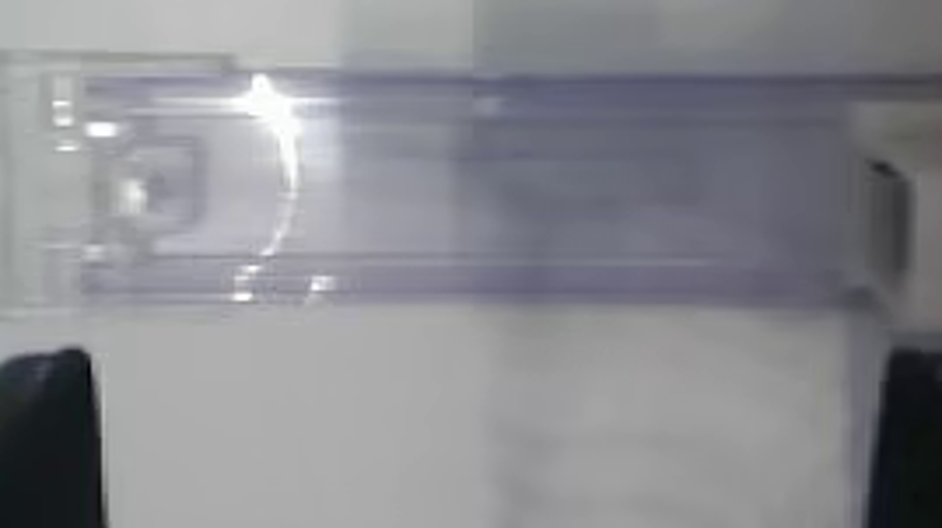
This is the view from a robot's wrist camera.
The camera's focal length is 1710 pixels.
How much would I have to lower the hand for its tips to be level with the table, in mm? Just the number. 129
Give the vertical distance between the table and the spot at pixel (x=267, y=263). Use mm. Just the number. 0
